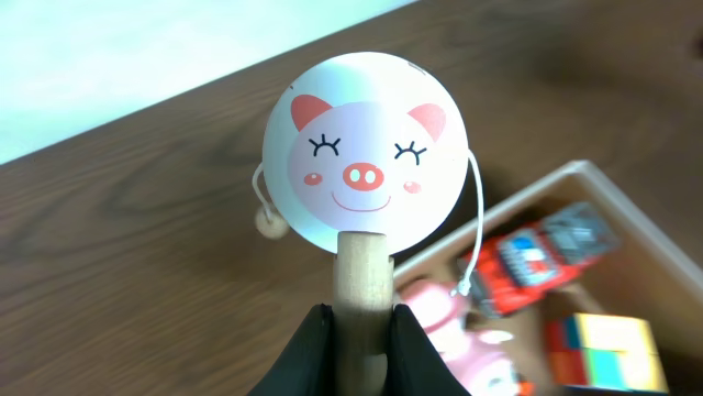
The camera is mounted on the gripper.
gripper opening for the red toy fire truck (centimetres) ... 5
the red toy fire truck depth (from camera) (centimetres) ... 26
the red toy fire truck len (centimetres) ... 11
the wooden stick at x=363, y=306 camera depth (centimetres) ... 8
